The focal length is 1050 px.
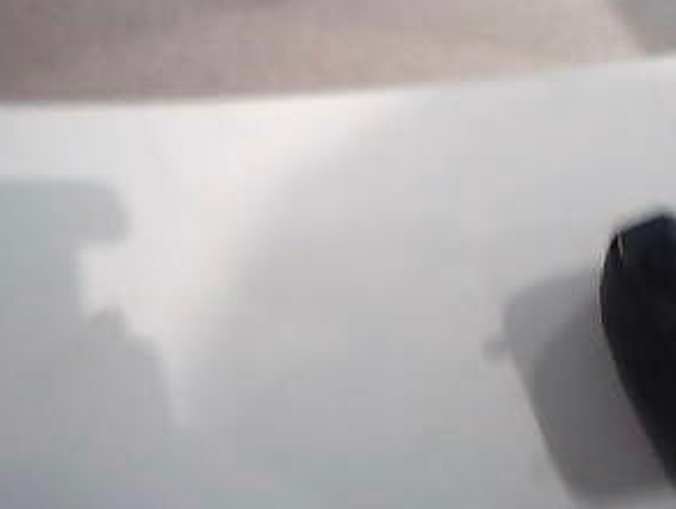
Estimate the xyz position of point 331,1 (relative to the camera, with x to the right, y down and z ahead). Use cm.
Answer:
(-1.2, -42.7, 175.4)

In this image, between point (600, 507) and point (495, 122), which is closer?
point (600, 507)

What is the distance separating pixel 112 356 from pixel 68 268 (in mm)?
54

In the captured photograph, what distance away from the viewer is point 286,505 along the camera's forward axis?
401 millimetres

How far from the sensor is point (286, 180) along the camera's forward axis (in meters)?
0.510

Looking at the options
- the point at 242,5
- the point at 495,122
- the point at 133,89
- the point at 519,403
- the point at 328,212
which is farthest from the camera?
the point at 242,5

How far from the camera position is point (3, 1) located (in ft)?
5.797

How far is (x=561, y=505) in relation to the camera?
1.319 feet

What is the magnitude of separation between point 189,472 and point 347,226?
14.0 cm

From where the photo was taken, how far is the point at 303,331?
1.485 feet

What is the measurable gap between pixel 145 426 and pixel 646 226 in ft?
0.724

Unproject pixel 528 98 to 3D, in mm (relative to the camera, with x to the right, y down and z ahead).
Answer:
(100, -82, 549)

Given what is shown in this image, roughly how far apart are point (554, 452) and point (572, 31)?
1.386 metres

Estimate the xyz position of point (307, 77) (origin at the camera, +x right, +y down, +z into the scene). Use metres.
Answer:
(-0.047, -0.275, 1.625)

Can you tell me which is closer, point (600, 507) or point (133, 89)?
point (600, 507)

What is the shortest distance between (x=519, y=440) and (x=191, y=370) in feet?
0.446

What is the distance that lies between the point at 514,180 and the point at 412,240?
65 mm

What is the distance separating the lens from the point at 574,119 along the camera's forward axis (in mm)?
539

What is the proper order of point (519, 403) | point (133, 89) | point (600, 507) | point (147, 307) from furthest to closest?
point (133, 89) → point (147, 307) → point (519, 403) → point (600, 507)

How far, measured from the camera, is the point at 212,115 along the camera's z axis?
0.540 m

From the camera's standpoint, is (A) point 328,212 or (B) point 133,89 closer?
(A) point 328,212

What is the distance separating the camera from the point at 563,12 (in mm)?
1729

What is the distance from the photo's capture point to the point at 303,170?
51.5cm
